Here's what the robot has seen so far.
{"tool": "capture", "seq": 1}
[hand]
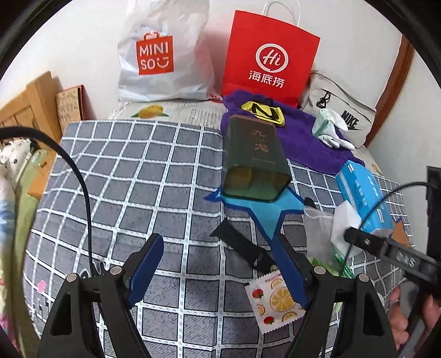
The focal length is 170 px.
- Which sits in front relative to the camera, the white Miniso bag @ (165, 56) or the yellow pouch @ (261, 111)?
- The white Miniso bag
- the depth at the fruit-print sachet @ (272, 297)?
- 0.147 metres
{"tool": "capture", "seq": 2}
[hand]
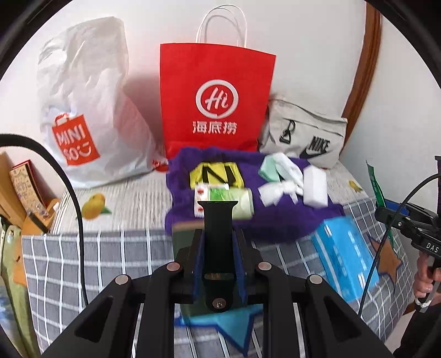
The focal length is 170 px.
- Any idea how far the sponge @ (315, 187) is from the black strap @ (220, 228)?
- 0.263 metres
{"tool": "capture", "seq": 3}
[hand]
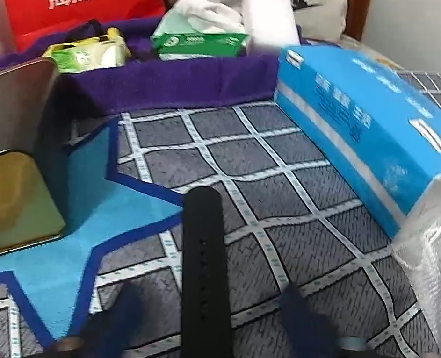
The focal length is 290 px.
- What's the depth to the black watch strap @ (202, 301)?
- 0.108 metres
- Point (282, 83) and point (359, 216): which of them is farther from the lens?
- Point (282, 83)
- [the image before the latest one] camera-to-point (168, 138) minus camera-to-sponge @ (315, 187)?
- 0.057 metres
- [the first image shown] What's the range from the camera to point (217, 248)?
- 0.177 metres
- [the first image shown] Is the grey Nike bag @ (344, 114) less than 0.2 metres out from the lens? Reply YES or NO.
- NO
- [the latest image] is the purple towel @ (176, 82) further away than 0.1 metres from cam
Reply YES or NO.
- YES
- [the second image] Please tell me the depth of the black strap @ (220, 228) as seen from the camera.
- 0.125 metres
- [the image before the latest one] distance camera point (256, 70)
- 0.266 metres
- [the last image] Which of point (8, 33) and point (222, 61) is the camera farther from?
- Point (8, 33)
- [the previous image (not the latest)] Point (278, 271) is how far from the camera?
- 0.072 metres
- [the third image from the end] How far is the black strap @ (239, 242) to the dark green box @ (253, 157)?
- 0.099 metres
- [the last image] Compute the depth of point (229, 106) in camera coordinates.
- 0.230 metres
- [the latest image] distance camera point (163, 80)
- 0.206 metres
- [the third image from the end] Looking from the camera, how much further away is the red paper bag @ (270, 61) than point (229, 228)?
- 0.129 metres
